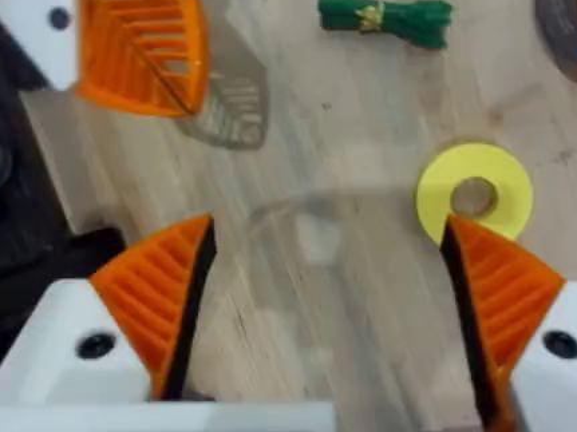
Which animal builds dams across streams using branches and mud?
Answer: Beavers build dams across streams using branches and mud.
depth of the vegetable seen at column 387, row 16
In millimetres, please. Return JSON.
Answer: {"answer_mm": 363}
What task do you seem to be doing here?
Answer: I seem to be reaching down to handle small objects on a wooden surface, though it isn't clear which one.
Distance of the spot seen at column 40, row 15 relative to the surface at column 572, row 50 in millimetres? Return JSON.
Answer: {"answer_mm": 333}
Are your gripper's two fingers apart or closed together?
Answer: They are apart, with a wide gap between them.
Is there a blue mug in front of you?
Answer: No, I don't see a blue mug.
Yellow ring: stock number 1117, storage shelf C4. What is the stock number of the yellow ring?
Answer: 1117
